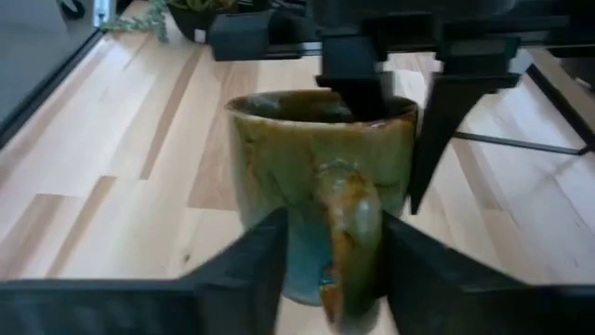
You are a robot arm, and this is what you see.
How far does the camera sit from pixel 88,225?
=> 269 mm
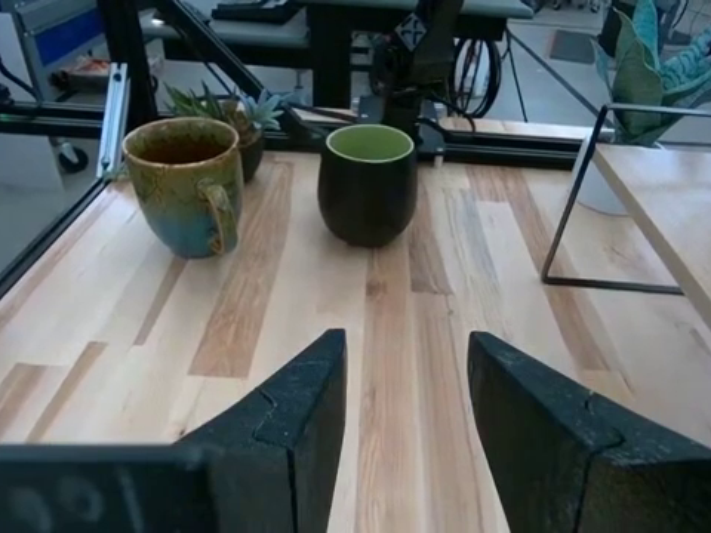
How far does the camera sit from pixel 71,171?
=> 2652 mm
